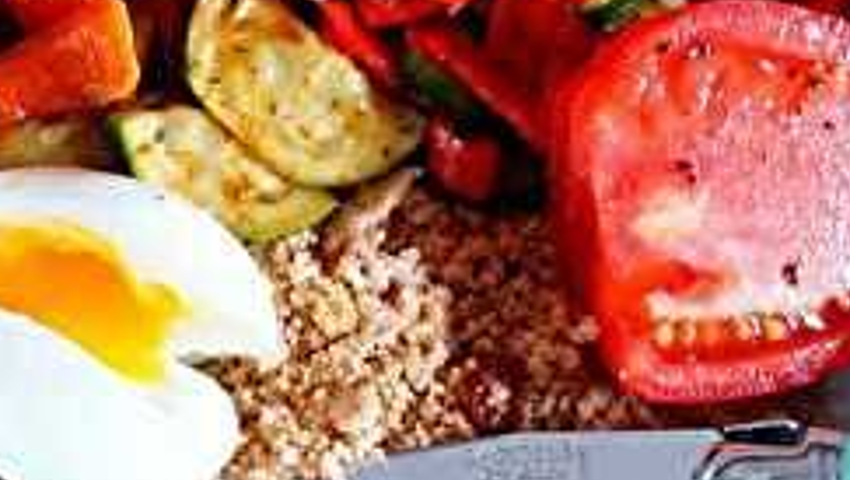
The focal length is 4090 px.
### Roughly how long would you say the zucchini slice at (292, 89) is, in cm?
4

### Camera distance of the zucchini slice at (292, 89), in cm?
62

